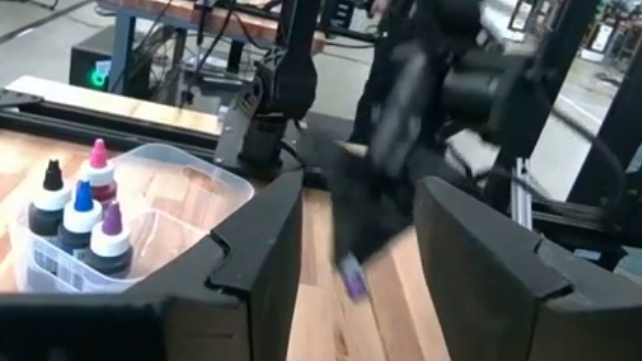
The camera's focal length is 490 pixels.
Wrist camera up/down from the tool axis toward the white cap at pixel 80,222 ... Down
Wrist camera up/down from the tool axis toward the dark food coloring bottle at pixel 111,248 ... Down
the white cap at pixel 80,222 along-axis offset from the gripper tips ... 0.232 m
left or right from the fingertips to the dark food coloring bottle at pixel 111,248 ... Left
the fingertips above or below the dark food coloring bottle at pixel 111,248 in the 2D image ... Above
